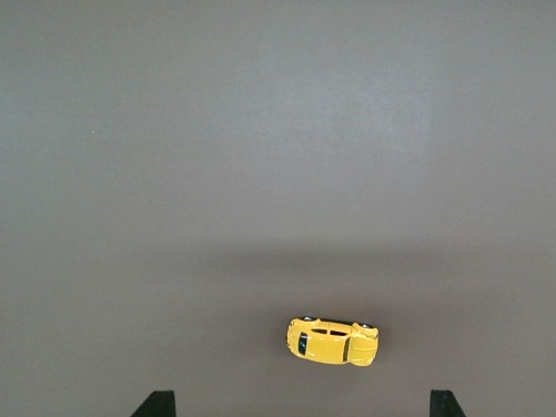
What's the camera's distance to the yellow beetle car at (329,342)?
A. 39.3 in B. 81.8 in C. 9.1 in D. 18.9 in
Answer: D
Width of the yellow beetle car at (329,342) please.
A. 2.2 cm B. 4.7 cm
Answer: B
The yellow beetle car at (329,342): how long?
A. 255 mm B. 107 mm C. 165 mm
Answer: B
